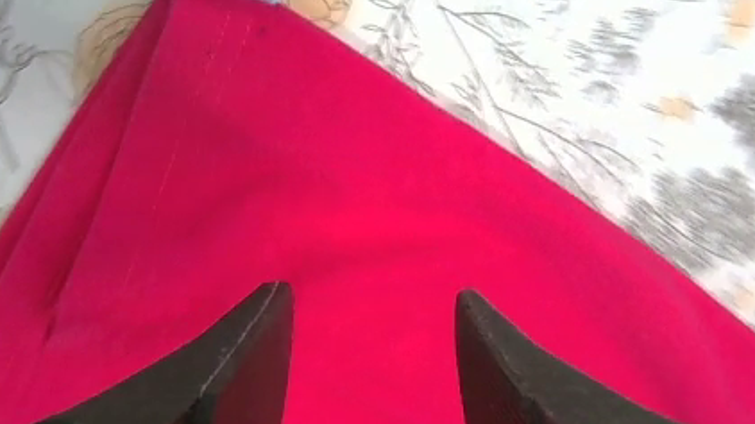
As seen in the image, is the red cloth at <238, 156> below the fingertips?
No
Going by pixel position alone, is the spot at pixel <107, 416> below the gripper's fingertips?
Yes
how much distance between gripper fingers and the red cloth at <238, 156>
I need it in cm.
About 9.1 cm
